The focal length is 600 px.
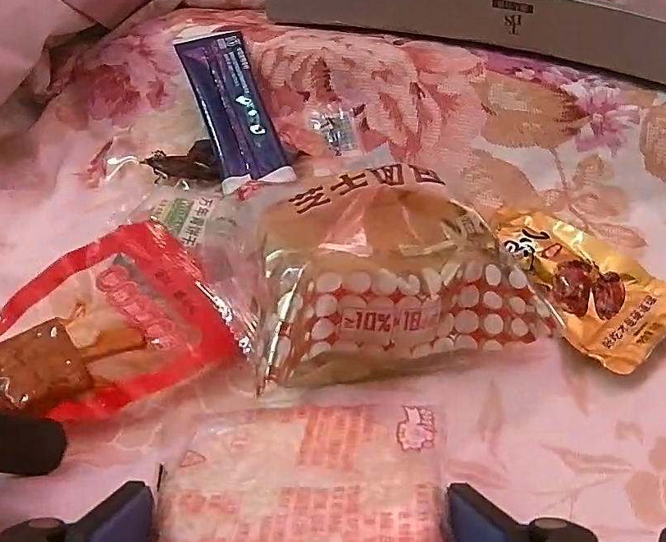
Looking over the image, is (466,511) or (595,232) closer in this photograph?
(466,511)

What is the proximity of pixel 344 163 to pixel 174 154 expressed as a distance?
10.2cm

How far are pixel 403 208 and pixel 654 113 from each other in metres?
0.184

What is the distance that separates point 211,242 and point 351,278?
0.080 meters

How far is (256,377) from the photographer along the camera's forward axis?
0.680 feet

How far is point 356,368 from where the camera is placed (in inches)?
7.87

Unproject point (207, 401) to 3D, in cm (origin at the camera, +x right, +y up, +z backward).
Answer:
(-4.3, -4.5, -20.4)

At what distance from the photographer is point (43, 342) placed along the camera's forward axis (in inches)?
7.81

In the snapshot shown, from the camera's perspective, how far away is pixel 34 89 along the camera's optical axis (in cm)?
40.8

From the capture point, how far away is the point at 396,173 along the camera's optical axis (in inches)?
8.16

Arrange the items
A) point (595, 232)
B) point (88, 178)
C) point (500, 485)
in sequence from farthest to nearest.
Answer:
point (88, 178) > point (595, 232) > point (500, 485)

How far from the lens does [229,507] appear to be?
118mm

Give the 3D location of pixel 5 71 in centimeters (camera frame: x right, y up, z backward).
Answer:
(-21.1, 13.8, -34.5)

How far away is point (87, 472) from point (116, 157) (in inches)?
9.41

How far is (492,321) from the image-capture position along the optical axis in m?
0.204

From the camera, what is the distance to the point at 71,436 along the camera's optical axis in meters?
0.187

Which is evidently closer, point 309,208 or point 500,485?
point 500,485

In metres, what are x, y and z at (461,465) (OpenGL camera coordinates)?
(0.041, -0.061, -0.183)

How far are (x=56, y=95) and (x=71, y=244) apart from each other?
0.201 m

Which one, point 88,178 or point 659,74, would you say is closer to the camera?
point 659,74

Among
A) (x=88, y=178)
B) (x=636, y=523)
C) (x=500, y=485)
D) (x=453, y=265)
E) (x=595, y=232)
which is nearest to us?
(x=636, y=523)

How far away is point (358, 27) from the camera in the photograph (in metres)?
0.371
